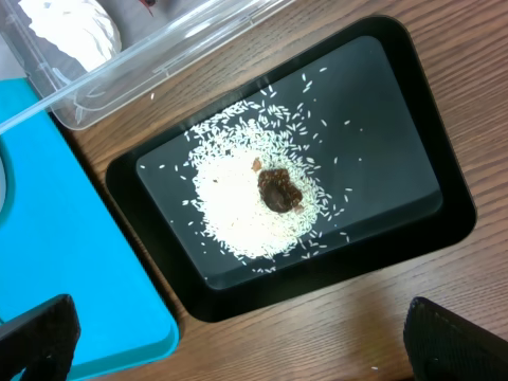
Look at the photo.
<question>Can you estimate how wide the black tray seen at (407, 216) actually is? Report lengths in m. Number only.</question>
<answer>0.198</answer>
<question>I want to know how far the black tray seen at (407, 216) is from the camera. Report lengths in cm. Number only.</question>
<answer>30.9</answer>
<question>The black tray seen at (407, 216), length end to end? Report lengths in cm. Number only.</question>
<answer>28.5</answer>
